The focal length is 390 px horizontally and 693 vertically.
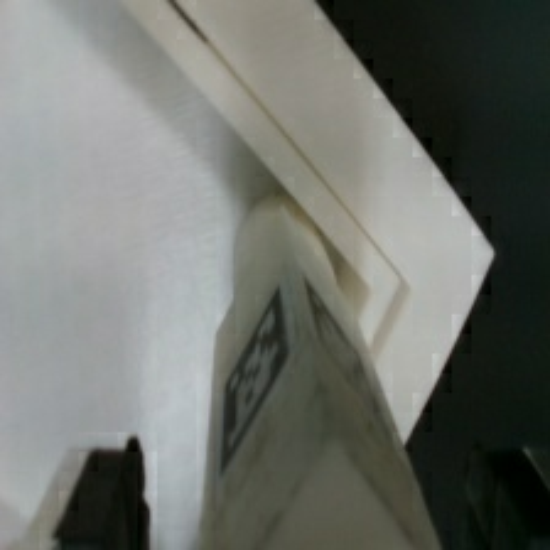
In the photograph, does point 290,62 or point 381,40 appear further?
point 381,40

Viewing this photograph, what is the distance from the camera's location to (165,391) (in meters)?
0.143

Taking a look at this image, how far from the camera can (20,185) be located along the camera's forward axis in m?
0.124

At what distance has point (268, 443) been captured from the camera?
63mm

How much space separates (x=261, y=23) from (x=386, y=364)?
6.7 cm

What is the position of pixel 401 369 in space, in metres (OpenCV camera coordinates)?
(0.038, 0.017, 0.121)

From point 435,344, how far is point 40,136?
0.128 m

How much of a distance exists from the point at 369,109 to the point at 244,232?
1.82 inches

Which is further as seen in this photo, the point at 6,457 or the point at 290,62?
the point at 6,457

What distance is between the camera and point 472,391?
160mm

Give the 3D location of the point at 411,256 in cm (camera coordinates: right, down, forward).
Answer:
(3.9, -0.2, 11.4)

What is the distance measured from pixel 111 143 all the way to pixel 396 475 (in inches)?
4.08

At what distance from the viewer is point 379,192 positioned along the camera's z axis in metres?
0.109

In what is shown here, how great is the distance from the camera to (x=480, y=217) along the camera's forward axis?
14.5 centimetres

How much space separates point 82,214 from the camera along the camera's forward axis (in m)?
0.128

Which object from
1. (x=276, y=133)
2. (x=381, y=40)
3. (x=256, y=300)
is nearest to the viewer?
(x=256, y=300)

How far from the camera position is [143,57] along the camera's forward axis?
121mm

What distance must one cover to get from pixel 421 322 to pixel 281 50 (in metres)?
0.062

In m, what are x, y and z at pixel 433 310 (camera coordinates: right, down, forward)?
(0.047, 0.007, 0.117)

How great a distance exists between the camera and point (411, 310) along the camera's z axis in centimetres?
11.7

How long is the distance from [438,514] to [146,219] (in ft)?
0.461

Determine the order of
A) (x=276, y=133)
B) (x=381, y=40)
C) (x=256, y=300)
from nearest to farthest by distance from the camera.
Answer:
(x=256, y=300) → (x=276, y=133) → (x=381, y=40)

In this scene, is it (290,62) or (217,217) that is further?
(217,217)
